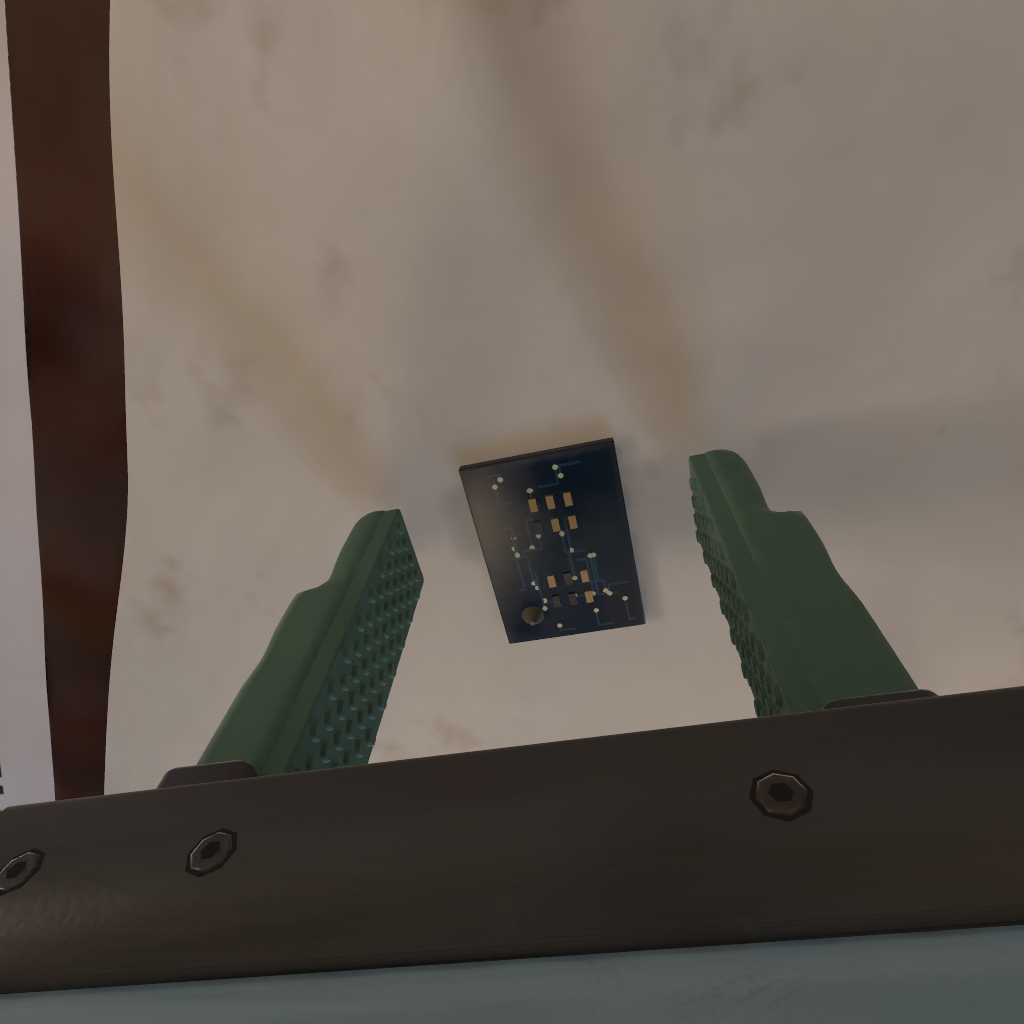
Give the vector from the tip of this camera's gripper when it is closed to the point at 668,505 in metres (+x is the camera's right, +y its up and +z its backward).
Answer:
(0.028, 0.004, -0.005)

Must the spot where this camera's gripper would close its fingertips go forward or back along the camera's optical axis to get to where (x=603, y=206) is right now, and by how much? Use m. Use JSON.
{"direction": "back", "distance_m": 0.023}

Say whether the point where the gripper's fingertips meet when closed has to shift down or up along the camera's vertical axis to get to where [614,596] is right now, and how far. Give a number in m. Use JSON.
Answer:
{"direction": "down", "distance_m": 0.018}

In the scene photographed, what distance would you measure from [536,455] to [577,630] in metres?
0.048

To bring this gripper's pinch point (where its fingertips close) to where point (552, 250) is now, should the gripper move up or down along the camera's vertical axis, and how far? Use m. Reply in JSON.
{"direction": "up", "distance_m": 0.053}

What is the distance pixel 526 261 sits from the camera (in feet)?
0.441

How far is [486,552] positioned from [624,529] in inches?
1.29

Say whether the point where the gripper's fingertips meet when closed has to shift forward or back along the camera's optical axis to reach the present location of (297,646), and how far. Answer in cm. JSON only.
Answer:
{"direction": "back", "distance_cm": 4.0}

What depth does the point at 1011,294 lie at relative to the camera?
0.433ft

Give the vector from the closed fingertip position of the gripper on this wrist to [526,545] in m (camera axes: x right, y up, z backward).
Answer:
(-0.005, -0.006, -0.009)

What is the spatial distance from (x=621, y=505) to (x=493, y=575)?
35 mm

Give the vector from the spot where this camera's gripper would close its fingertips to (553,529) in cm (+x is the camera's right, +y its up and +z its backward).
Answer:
(0.2, -0.2, -0.6)

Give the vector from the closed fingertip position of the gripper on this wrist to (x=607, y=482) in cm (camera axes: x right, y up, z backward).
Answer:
(1.3, 0.9, 0.0)

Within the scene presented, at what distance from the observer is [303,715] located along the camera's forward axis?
3.85 inches

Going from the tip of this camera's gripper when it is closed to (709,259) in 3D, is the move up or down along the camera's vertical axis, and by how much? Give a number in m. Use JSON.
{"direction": "up", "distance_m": 0.051}

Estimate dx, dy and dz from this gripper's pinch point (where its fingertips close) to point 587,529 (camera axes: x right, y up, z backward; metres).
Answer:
(0.009, -0.002, -0.006)

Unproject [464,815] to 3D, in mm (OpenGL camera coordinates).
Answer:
(-4, -27, -60)

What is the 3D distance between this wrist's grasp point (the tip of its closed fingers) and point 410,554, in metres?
0.031

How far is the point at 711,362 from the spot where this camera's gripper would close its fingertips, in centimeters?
4.8

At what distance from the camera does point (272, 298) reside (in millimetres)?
141
